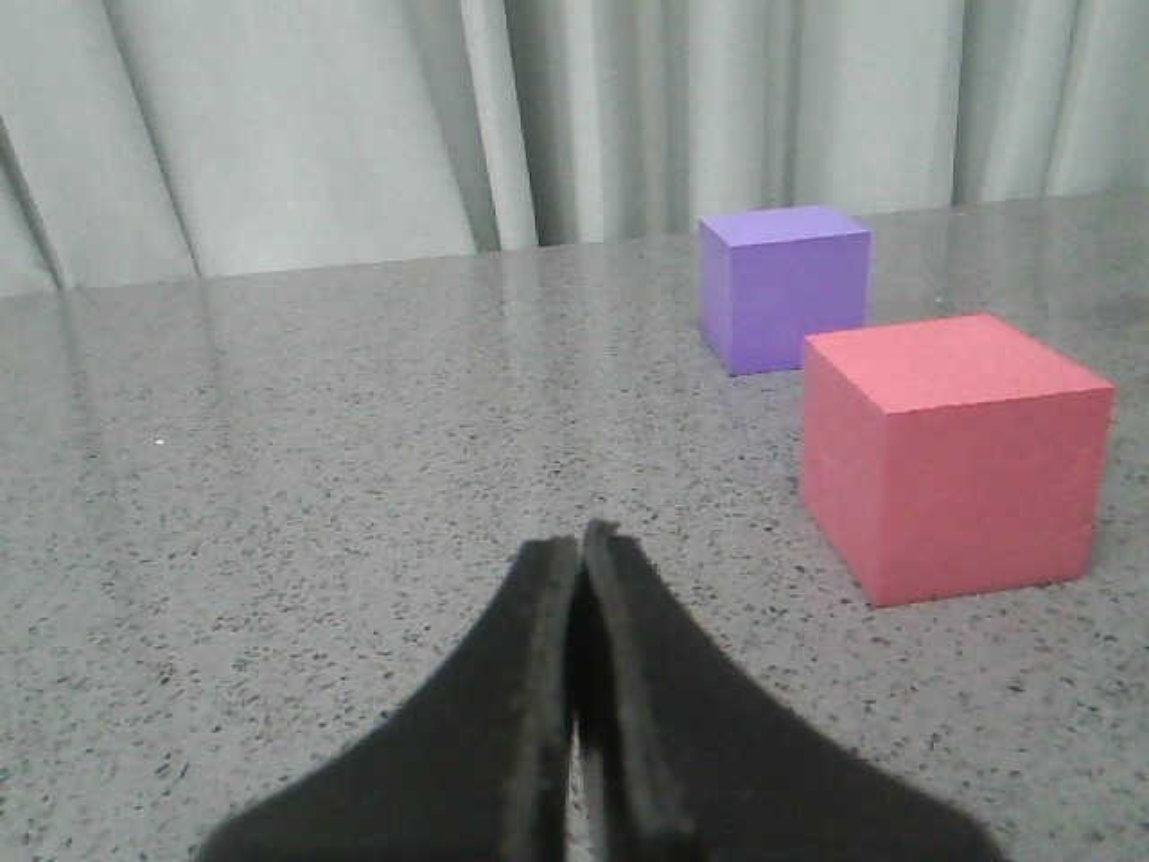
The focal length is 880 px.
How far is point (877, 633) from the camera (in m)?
0.231
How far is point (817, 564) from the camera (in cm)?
26.0
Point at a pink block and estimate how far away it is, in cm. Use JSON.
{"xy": [956, 435], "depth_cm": 22.3}
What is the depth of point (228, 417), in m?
0.399
